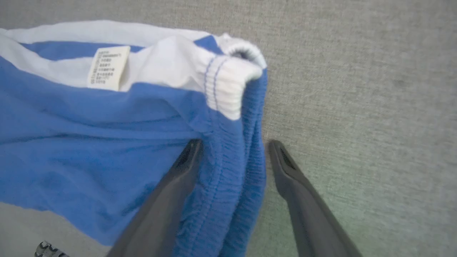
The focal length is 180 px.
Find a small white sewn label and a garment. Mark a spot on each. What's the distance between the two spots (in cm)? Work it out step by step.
Small white sewn label: pixel (110, 59), depth ~ 10.5 cm
Garment: pixel (94, 140), depth ~ 11.2 cm
Gap across the image ~ 5.2 cm
Depth gap = 11.2 - 10.5 = 0.7 cm
Total distance = sqrt(gap across the image**2 + depth gap**2) = sqrt(5.2**2 + 0.7**2) = 5.2 cm
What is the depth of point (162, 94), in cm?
9.0
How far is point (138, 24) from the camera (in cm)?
11.7
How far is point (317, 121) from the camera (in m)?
0.092
